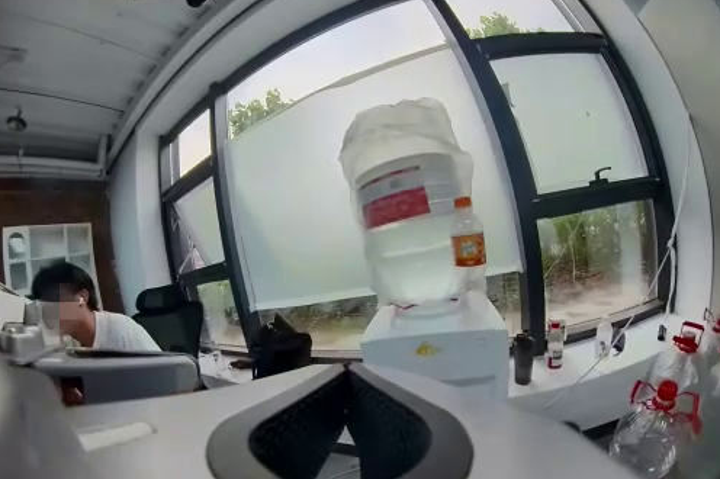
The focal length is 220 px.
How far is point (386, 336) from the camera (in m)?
0.428
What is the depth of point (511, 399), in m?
0.610
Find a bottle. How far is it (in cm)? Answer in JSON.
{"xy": [468, 237], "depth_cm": 34.7}
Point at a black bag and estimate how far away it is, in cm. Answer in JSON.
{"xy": [280, 349], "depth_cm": 106.6}
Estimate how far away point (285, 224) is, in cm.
128.2
